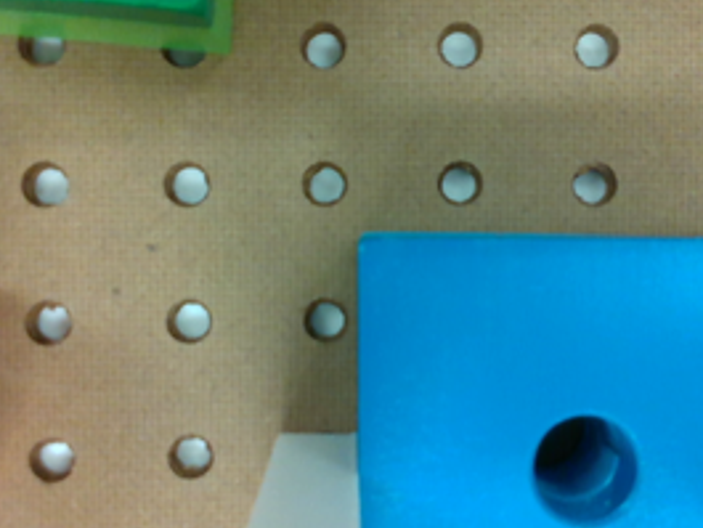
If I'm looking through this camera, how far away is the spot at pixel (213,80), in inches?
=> 5.9 in.
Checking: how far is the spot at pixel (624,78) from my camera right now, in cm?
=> Around 15.1 cm.
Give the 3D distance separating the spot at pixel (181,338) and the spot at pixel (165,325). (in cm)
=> About 0.4 cm, straight-line.
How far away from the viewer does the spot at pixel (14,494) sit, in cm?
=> That's 15.4 cm.
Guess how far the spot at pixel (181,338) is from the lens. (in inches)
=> Depth: 6.1 in.
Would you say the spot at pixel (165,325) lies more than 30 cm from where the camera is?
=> Nope
